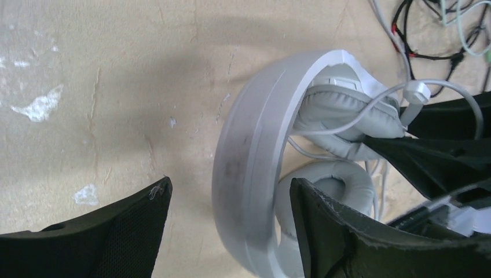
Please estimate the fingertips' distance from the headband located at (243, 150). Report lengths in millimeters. 24 mm
